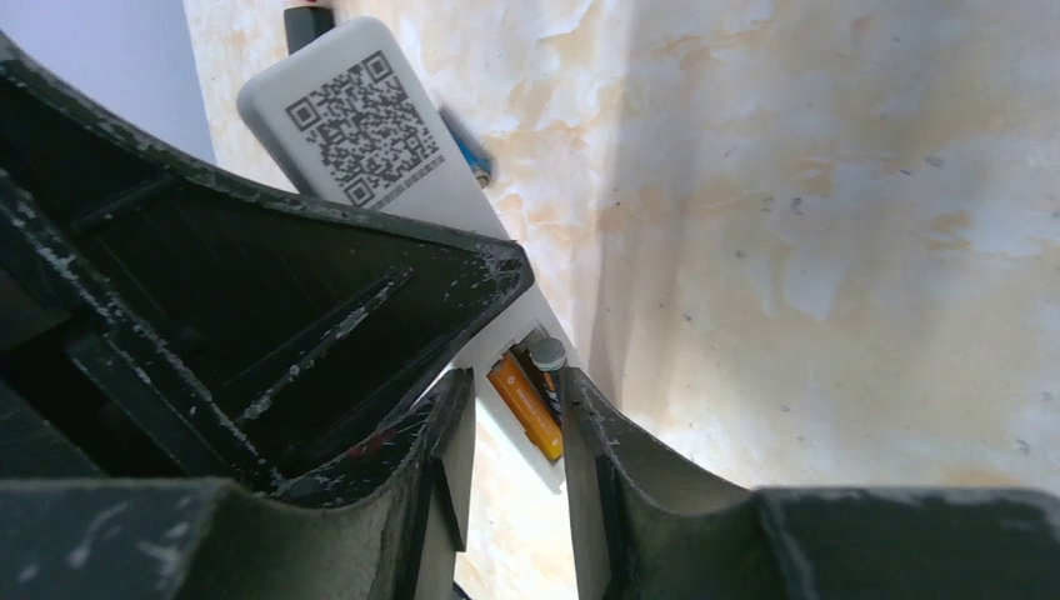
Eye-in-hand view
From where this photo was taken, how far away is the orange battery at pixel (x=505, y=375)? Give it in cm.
15.8 cm

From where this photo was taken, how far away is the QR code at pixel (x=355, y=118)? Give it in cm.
11.6 cm

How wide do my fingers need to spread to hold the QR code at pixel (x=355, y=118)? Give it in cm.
2.4 cm

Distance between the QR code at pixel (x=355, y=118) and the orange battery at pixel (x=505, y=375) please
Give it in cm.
8.0 cm

